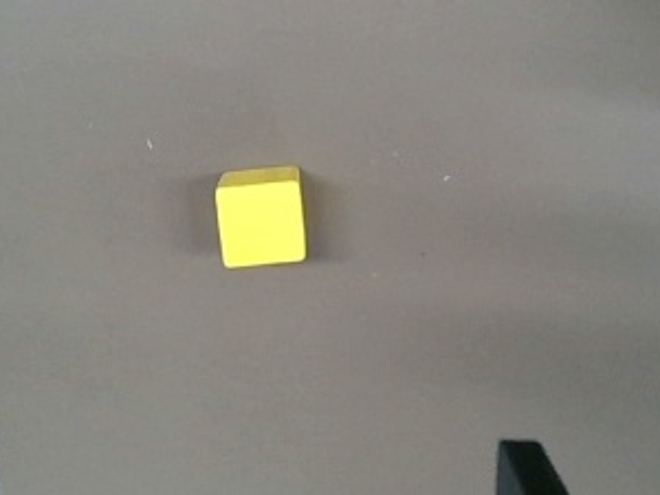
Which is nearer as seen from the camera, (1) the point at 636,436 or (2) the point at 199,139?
(2) the point at 199,139

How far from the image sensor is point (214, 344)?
0.59 metres

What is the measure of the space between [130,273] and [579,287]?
0.977 ft

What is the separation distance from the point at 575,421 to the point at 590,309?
0.08m

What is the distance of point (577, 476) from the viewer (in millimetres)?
616

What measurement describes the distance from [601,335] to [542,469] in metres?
0.47

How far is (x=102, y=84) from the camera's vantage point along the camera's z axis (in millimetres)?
531

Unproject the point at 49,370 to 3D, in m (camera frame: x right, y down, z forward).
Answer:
(-0.193, 0.083, 0.592)

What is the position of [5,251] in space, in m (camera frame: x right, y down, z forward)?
(-0.216, 0.002, 0.565)

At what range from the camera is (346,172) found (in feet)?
1.80

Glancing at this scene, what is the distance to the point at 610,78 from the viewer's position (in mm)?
530

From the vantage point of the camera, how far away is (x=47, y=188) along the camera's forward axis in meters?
0.55

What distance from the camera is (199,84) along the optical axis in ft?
1.74

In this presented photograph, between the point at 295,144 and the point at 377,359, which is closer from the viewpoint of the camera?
the point at 295,144

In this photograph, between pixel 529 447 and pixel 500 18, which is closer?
pixel 529 447

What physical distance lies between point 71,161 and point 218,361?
0.17m

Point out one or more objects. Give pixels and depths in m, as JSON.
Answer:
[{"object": "yellow block", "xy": [258, 216], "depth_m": 0.507}]

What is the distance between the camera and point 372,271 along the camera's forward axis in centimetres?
57.0
